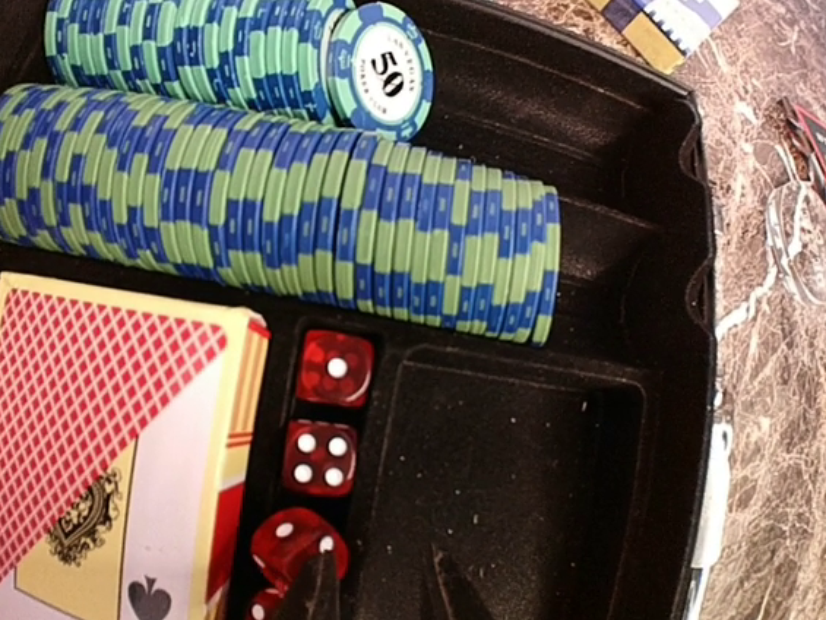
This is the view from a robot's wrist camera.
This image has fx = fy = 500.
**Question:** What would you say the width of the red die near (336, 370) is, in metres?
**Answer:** 0.016

